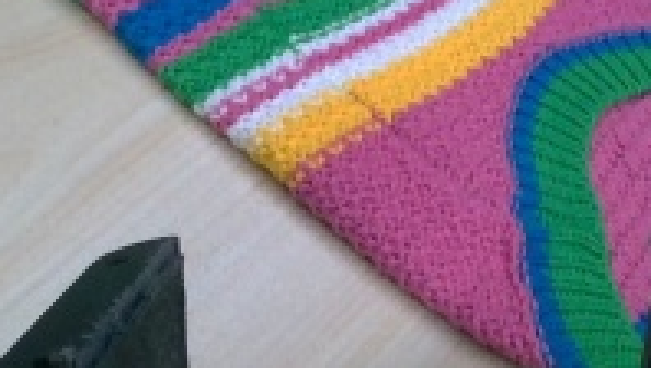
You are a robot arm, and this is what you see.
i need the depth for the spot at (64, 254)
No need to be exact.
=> ~155 millimeters.
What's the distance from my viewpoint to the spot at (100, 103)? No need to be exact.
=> ~181 millimeters.
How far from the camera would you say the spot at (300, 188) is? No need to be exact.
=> ~168 millimeters.
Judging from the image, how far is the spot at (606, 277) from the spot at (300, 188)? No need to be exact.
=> ~75 millimeters.
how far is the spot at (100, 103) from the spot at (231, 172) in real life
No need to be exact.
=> ~38 millimeters.
